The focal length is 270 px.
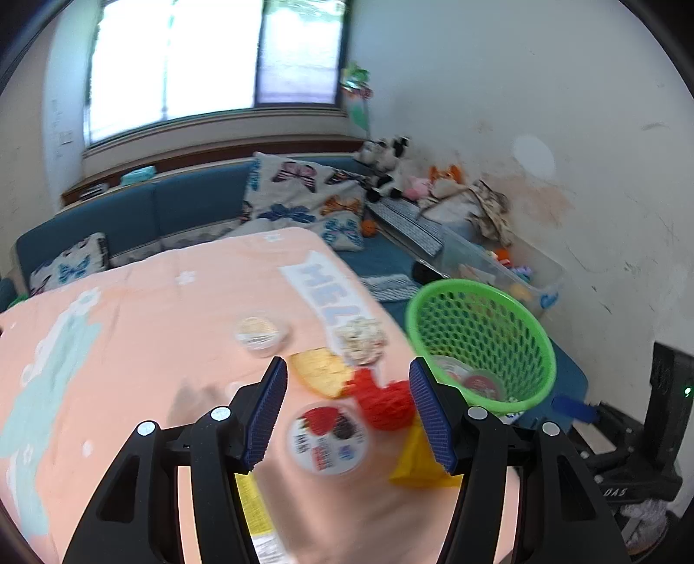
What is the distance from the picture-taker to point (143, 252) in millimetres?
1020

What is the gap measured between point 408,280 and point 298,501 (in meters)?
0.91

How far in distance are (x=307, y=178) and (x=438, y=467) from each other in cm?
121.2

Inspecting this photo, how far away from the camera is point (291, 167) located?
1.11 m

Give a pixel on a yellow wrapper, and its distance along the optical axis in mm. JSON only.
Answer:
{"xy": [323, 371], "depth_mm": 294}

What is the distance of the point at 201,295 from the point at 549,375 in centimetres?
57.1

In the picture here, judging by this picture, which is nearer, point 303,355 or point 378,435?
point 378,435

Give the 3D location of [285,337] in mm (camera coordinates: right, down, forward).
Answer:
(-81, 58, 350)

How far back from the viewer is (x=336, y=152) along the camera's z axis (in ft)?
4.99

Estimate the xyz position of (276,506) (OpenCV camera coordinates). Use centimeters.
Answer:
(-6.2, 19.1, 17.8)

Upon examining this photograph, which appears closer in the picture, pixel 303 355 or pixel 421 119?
pixel 303 355

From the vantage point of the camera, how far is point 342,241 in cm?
115.9

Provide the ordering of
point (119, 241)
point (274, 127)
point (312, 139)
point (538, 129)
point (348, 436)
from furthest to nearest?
point (274, 127) > point (312, 139) > point (119, 241) > point (538, 129) > point (348, 436)

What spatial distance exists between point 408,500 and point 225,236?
3.755 ft

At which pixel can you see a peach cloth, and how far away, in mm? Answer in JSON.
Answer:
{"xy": [143, 330], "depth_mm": 321}

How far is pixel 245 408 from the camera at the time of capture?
0.269 feet

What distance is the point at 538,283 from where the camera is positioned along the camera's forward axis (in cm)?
82.3

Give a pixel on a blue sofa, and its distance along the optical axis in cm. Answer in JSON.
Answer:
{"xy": [187, 208], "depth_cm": 104.8}

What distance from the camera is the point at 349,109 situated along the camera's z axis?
5.362 feet

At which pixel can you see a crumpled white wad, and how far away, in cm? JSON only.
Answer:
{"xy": [362, 339], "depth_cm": 29.7}

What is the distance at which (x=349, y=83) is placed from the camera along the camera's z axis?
1.14 metres

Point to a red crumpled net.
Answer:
(382, 401)

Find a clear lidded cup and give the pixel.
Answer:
[261, 332]
